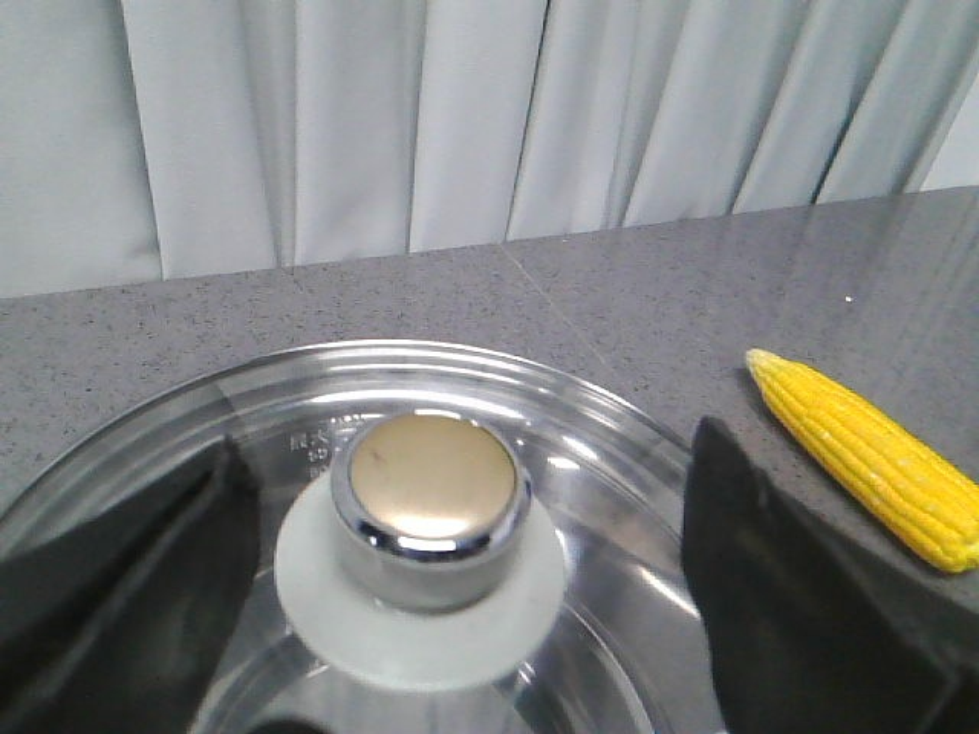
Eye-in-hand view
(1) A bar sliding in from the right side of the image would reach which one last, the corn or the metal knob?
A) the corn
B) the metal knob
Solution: B)
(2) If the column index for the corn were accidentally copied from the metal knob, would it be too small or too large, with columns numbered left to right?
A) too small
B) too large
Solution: A)
